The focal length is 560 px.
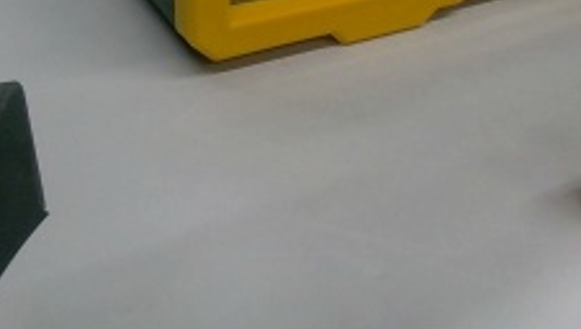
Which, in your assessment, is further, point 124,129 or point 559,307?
point 124,129

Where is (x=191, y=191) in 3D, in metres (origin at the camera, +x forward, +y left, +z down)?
(0.188, 0.033, 0.009)

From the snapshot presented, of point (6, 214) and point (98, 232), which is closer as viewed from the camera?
point (6, 214)

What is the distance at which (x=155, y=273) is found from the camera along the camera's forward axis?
0.535 ft

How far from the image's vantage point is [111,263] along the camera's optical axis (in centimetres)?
16.4

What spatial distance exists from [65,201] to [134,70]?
7.8 cm

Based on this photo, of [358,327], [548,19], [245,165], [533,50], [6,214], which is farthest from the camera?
[548,19]

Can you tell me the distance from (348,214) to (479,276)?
0.04 meters

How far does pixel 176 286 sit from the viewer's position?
0.16 meters

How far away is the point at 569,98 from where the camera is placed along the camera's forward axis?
250mm

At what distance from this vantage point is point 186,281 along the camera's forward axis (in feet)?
0.53

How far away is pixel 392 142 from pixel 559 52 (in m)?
0.13

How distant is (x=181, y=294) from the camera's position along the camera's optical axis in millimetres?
158

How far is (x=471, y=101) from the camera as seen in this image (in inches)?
9.55

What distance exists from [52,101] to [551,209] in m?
0.19

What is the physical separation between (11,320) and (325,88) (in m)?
0.15

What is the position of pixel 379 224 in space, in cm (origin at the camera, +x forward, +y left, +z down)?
(18.4, -2.9, 2.0)

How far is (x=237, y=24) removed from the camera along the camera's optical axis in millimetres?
228

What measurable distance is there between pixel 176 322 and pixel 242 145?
0.08 meters

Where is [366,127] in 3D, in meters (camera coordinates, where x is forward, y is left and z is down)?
(0.223, -0.030, -0.015)

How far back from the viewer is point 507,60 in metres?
0.27

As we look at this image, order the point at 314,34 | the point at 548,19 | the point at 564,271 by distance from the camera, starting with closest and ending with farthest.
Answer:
the point at 564,271
the point at 314,34
the point at 548,19

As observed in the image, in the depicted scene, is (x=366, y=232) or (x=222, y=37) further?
(x=222, y=37)
